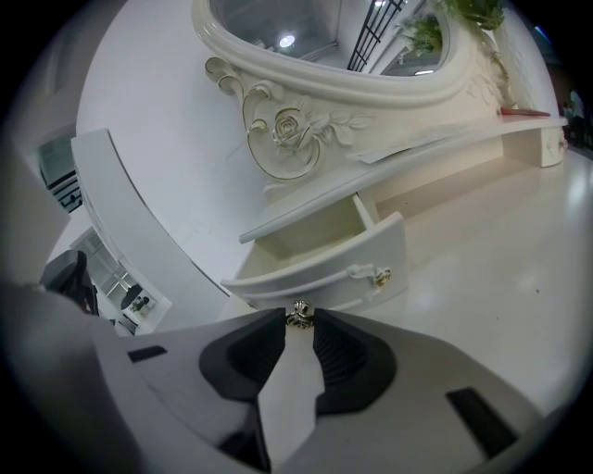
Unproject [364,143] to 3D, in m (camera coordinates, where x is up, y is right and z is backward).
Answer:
(0.155, 0.106, -0.188)

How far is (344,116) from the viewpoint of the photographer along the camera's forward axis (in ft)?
0.561

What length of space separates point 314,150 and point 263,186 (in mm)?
181

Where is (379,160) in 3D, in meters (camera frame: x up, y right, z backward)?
(0.072, 0.073, -0.107)

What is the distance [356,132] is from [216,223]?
0.494 metres

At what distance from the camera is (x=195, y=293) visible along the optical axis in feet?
2.124

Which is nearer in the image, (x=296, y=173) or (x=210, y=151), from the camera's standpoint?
(x=296, y=173)

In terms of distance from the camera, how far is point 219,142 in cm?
29.6

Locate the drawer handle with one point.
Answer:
(299, 315)

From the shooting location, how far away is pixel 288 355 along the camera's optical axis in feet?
0.427

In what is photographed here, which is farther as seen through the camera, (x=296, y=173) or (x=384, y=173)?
(x=296, y=173)

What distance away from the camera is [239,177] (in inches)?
13.55

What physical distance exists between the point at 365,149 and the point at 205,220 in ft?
1.790

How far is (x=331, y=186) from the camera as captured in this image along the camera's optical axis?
5.12 inches

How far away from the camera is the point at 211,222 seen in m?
0.467

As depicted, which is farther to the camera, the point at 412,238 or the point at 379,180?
the point at 412,238

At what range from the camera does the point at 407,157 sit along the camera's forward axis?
9.6 centimetres

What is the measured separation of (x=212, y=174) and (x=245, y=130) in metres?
0.220
